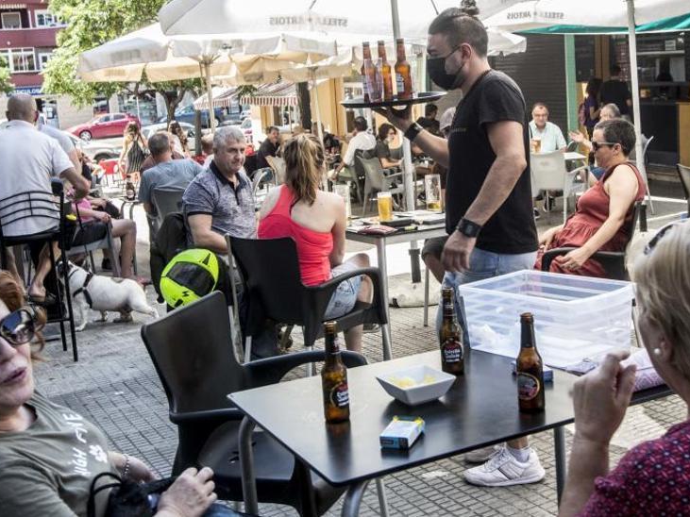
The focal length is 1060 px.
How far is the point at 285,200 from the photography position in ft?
18.2

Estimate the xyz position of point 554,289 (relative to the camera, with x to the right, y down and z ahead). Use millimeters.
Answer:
(780, 114, 3906)

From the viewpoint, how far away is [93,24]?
27277 millimetres

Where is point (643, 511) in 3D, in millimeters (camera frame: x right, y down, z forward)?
(484, 411, 1694)

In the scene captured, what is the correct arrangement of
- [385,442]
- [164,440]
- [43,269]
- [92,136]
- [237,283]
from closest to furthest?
[385,442], [164,440], [237,283], [43,269], [92,136]

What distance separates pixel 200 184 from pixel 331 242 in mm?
1293

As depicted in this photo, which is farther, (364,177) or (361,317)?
(364,177)

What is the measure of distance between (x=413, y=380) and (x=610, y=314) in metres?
0.73

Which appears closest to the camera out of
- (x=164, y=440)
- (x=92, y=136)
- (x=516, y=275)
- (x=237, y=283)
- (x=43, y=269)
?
(x=516, y=275)

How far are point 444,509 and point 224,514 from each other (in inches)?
66.6

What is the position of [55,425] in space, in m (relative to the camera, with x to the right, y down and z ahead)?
(-0.69, 0.40, 2.55)

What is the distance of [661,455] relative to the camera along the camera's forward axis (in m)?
1.70

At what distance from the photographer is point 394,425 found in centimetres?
254

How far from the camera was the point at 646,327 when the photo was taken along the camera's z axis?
73.8 inches

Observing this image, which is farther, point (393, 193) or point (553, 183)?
point (393, 193)

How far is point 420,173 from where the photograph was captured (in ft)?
45.5

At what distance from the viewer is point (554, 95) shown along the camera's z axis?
736 inches

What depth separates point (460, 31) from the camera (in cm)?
418

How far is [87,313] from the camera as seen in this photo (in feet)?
27.6

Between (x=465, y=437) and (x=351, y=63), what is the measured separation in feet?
36.3

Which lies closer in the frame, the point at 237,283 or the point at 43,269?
the point at 237,283

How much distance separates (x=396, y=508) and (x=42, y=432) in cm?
199

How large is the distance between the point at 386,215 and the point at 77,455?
4.04 meters
